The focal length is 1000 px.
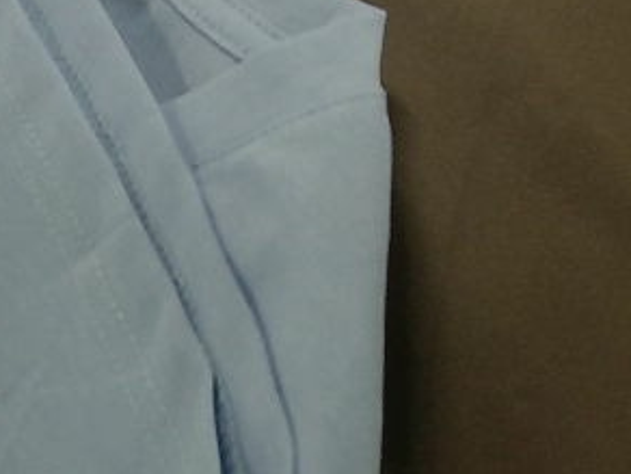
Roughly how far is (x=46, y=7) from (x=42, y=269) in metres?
0.06

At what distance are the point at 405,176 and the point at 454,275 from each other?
0.02 metres

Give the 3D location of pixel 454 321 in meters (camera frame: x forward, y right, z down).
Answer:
(0.208, 0.028, 0.017)

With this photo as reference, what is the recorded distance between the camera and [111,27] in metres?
0.22

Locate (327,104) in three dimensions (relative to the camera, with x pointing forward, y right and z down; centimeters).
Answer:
(21.5, 0.2, -2.8)

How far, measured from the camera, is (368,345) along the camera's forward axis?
20.2 cm

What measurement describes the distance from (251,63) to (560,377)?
3.57 inches

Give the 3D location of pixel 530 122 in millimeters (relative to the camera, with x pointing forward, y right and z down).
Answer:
(210, 43, -23)

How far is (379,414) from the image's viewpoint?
0.20 m

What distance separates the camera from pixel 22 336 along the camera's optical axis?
21.8cm

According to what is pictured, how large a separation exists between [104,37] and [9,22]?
0.02 meters

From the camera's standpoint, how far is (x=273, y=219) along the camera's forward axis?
0.701 ft

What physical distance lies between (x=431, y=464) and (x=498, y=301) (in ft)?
0.12

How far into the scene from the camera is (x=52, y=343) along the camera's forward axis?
216mm

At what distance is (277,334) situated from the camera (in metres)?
0.21

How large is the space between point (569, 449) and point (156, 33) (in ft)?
0.40

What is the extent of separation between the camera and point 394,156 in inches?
8.39

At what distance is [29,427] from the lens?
214 mm
